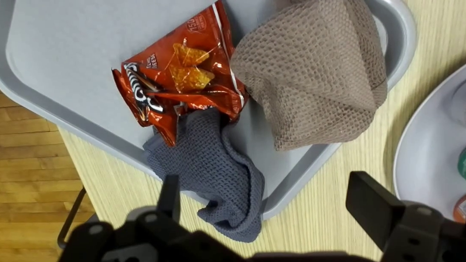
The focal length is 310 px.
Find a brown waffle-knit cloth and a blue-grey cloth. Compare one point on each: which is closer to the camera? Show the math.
Brown waffle-knit cloth: at (307, 60), depth ≈ 23.5 cm
Blue-grey cloth: at (218, 173), depth ≈ 31.1 cm
Depths: 23.5 < 31.1
Closer: brown waffle-knit cloth
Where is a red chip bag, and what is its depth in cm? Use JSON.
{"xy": [177, 77], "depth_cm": 30.7}
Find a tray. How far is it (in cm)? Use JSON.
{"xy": [57, 41], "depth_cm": 36.1}
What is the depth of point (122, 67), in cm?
33.8
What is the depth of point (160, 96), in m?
0.292
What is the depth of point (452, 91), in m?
0.319
